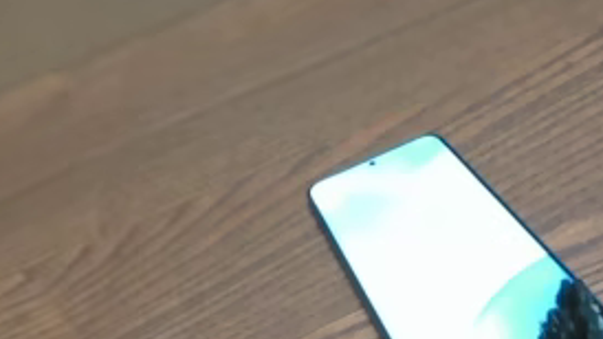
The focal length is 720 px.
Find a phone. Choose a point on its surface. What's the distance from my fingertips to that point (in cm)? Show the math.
Where the fingertips would meet: pixel (204, 331), depth ≈ 9.5 cm
Phone: pixel (461, 276), depth ≈ 29.2 cm
Forward = object depth - fingertip depth = 29.2 - 9.5 = 19.7 cm
Right of the fingertips ≈ 10.3 cm
Down from the fingertips ≈ 4.7 cm
Total distance = √(forward² + right² + down²) = √(19.7² + 10.3² + 4.7²) = 22.7 cm
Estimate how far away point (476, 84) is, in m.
0.410
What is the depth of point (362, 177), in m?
0.365
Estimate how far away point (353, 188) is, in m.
0.359
